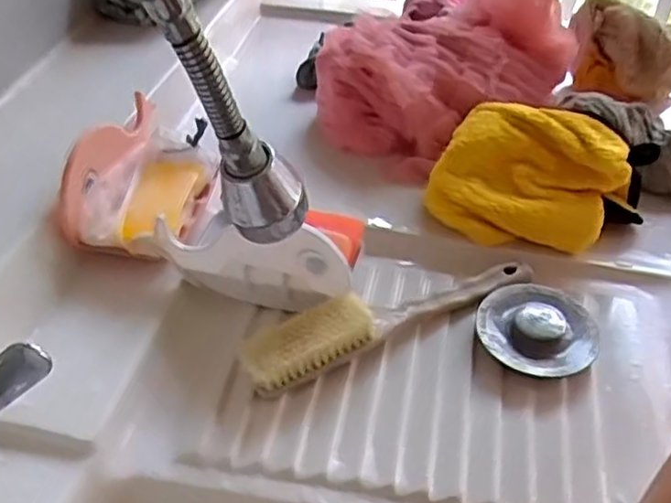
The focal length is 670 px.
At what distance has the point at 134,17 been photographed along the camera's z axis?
29.10 inches

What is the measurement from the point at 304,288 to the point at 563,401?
0.192m

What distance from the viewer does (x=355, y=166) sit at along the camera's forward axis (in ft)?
2.127

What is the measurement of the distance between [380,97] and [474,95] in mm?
85

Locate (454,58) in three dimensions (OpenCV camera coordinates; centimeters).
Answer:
(10.8, -17.5, 61.6)

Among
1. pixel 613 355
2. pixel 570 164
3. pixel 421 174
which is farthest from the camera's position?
pixel 421 174

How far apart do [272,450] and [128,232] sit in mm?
195

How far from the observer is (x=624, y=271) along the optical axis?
53.4 centimetres

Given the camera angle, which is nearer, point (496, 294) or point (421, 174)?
point (496, 294)

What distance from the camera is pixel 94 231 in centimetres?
50.0

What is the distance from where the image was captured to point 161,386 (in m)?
0.448

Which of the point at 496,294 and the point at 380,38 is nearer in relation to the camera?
the point at 496,294

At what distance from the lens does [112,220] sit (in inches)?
19.74

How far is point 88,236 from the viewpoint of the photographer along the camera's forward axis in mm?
501

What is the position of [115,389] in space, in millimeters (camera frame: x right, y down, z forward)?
(-142, 89, 433)

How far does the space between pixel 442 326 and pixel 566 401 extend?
3.96 inches

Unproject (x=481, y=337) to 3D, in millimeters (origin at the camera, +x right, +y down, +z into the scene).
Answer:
(102, 60, 470)

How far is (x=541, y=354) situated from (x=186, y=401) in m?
0.241

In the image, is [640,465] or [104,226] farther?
[104,226]

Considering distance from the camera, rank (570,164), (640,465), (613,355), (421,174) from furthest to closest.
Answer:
(421,174) → (570,164) → (613,355) → (640,465)

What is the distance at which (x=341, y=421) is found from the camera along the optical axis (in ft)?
1.468

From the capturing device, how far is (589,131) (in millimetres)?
521

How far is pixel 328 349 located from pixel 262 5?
0.586 meters
